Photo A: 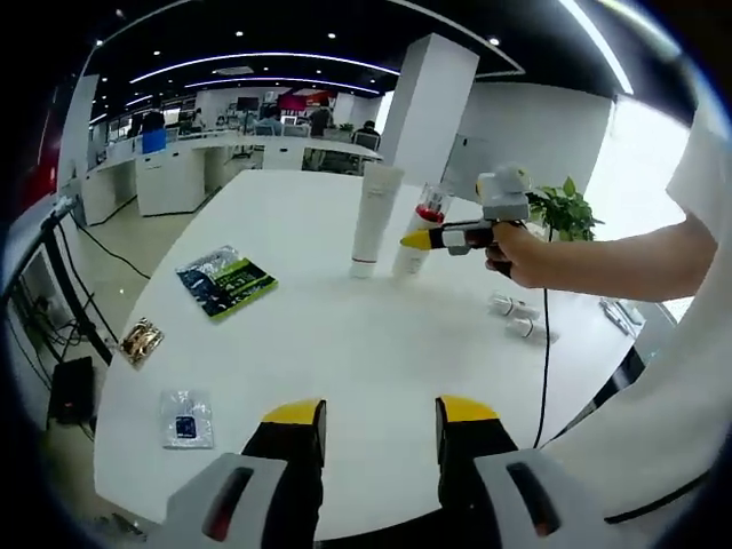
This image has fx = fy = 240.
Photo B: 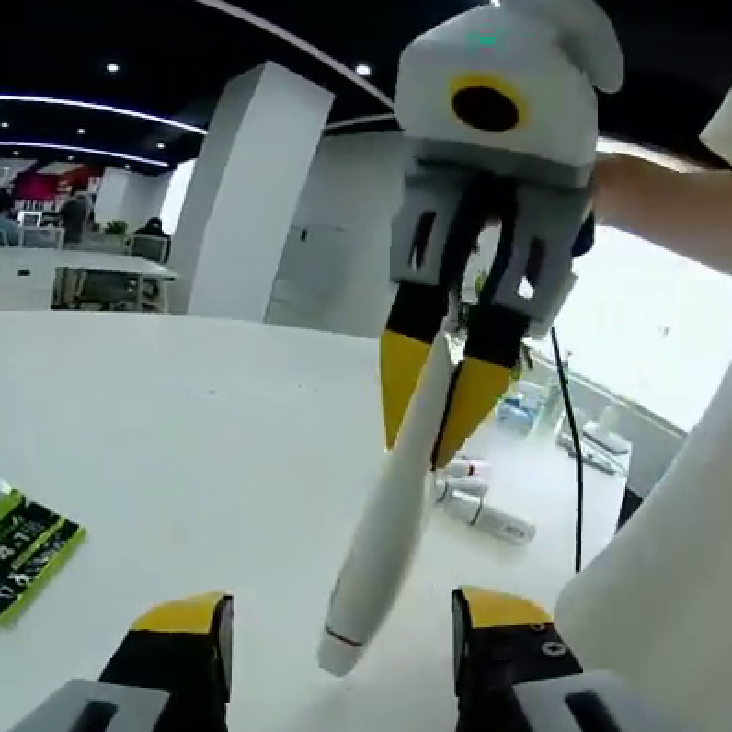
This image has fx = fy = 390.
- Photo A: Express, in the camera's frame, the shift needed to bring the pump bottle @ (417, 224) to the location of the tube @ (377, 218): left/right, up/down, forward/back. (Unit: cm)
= left: 6.0, up: 0.9 and forward: 0.5
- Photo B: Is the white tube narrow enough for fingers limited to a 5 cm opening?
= yep
